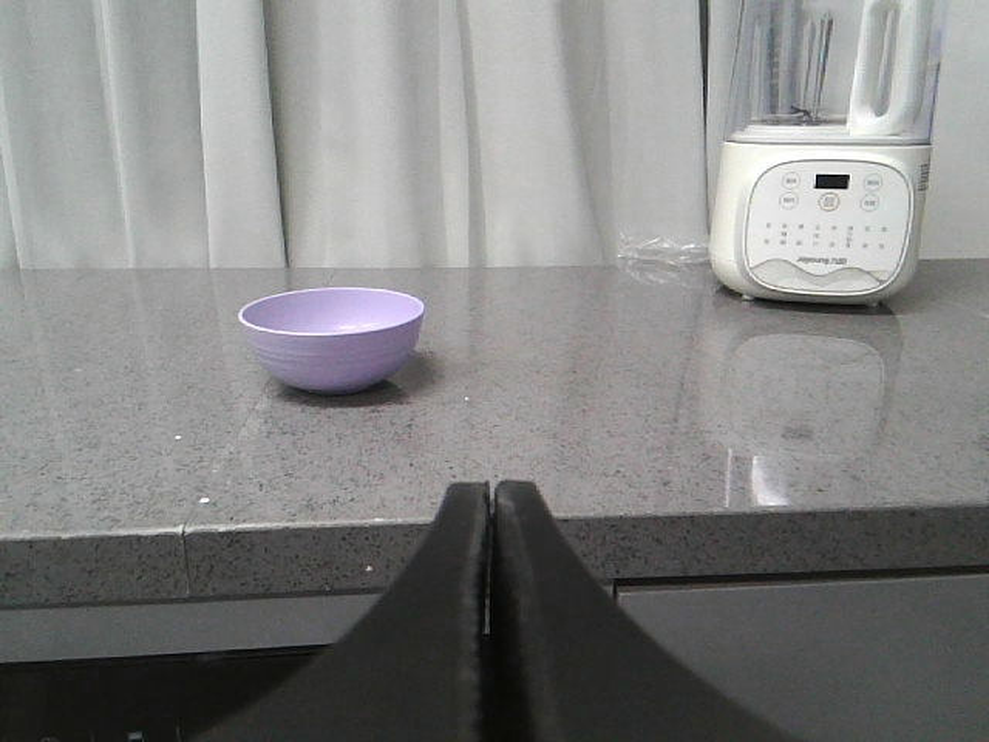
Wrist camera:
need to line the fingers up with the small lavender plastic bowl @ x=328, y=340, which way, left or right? Left
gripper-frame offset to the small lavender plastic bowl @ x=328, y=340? Left 0.106 m, down 0.108 m, forward 0.376 m
